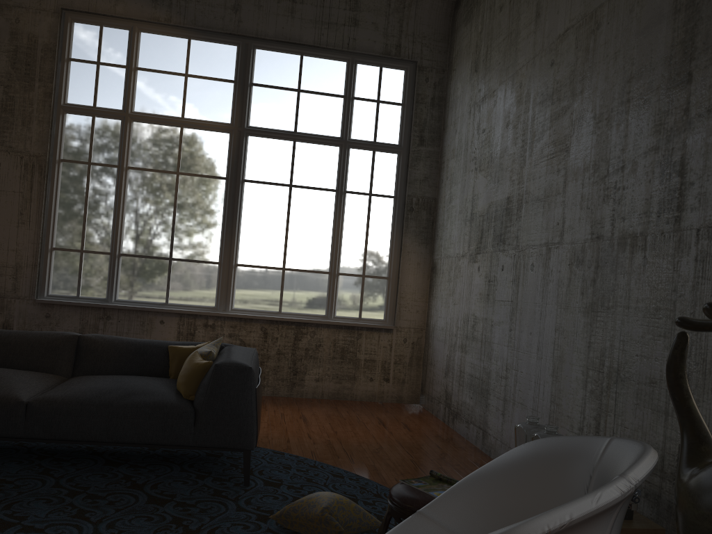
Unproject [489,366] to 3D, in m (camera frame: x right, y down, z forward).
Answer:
(1.24, 0.74, 5.70)

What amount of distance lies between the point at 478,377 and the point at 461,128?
294 centimetres

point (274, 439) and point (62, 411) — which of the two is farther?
point (274, 439)

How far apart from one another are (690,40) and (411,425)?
14.5ft

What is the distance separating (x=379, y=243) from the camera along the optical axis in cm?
783

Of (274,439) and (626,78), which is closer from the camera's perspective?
(626,78)

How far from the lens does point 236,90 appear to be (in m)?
7.50

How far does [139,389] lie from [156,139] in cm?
406

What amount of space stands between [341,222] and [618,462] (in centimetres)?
616

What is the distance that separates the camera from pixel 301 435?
571 centimetres

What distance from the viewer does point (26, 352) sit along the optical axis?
4.76 m

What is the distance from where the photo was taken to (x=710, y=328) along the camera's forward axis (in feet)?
7.37

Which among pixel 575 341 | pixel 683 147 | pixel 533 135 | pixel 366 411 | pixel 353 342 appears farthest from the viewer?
pixel 353 342

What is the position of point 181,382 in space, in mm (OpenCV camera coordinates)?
(-1220, 669, 4300)

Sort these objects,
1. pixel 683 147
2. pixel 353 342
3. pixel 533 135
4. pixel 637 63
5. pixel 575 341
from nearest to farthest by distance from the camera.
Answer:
pixel 683 147
pixel 637 63
pixel 575 341
pixel 533 135
pixel 353 342

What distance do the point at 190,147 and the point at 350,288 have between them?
2595 millimetres

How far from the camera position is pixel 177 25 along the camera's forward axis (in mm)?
7346

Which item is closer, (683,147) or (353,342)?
(683,147)

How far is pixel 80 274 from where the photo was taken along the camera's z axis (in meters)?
7.24

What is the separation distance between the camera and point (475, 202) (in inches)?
253

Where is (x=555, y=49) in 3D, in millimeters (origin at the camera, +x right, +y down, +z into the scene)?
(1593, -1902, 4927)

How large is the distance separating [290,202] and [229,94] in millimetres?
1494

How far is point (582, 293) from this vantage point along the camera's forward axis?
4213 mm
